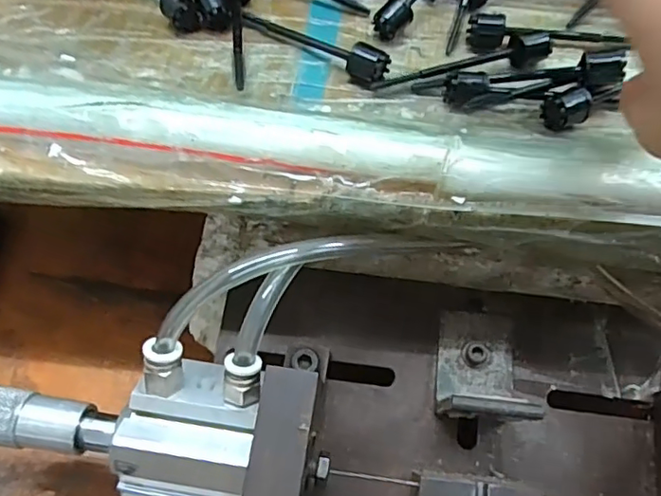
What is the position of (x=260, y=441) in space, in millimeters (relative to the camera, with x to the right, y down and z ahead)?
(-25, 68, 198)

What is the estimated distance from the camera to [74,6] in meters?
0.290

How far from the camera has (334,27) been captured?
0.936ft

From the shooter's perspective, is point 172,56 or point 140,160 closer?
point 140,160

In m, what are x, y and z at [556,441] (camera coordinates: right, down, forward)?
(0.104, 0.089, 0.259)

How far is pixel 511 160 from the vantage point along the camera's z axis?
21.0 cm

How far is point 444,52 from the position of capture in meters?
0.278

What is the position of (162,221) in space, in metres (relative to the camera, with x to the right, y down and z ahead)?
(-0.107, -0.017, 0.364)

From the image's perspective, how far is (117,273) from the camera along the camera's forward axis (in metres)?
0.358

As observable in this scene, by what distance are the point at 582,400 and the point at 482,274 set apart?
0.258 ft

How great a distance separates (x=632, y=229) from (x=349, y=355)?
0.135 m

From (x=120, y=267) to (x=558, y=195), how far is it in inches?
10.44

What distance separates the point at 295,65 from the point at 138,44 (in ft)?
0.252

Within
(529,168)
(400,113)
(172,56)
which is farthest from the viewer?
(172,56)

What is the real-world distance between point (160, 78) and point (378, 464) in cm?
20.1

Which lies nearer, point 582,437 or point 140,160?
point 140,160

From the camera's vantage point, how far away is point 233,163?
0.719ft

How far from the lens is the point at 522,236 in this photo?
0.727 feet

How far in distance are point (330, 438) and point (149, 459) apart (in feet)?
0.284

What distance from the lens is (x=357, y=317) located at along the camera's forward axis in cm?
28.6

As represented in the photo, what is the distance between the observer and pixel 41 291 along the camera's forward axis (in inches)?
13.87

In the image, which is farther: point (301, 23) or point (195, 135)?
point (301, 23)

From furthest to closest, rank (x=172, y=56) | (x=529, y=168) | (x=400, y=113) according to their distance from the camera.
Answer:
(x=172, y=56)
(x=400, y=113)
(x=529, y=168)
